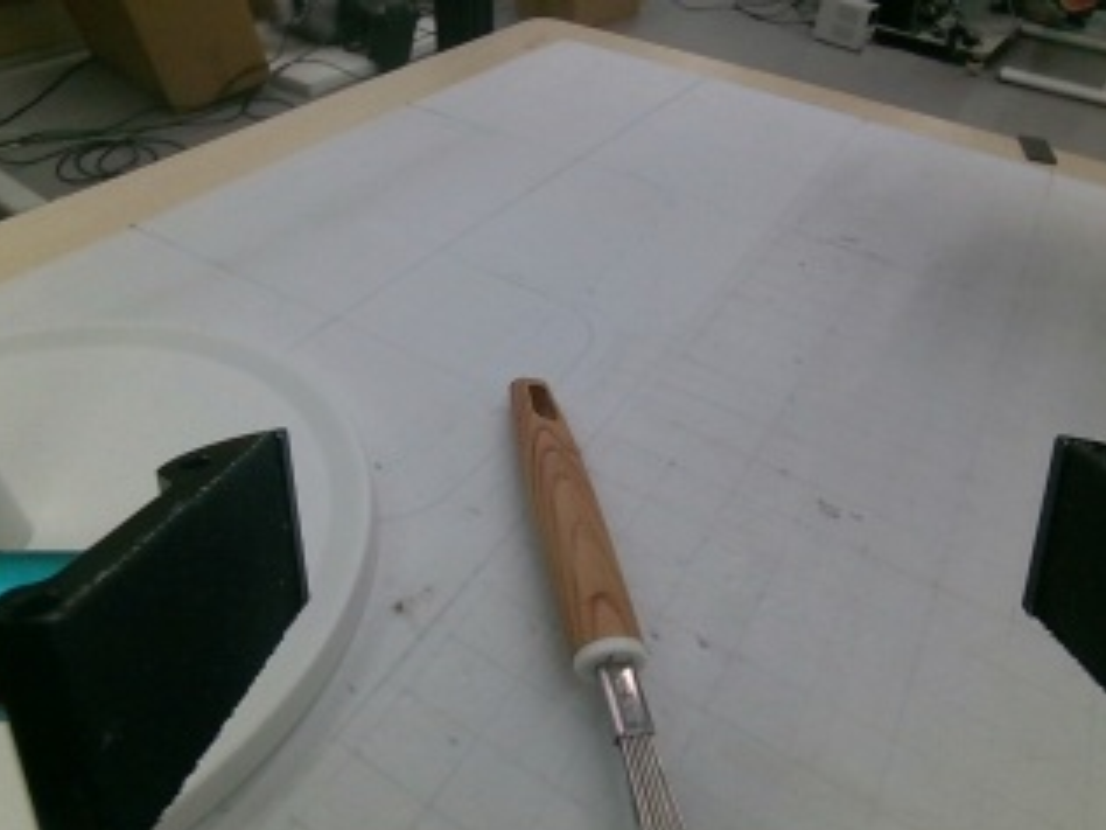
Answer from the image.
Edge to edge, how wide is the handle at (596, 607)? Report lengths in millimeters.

19 millimeters.

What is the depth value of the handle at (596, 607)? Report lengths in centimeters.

20.3 centimeters.

